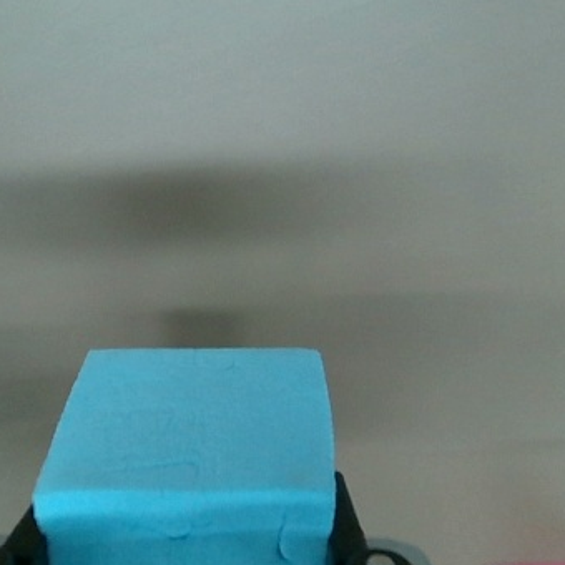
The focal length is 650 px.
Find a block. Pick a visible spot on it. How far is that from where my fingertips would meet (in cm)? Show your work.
Where the fingertips would meet: pixel (197, 503), depth ≈ 16.4 cm
Block: pixel (186, 492), depth ≈ 12.1 cm
Ahead = object depth - fingertip depth = 12.1 - 16.4 = -4.3 cm
Right of the fingertips ≈ 0.1 cm
Down from the fingertips ≈ -1.8 cm
Distance = √(ahead² + right² + down²) = √((-4.3)² + 0.1² + (-1.8)²) = 4.7 cm
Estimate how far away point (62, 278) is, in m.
0.242
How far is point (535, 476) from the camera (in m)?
0.284
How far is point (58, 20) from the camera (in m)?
0.216
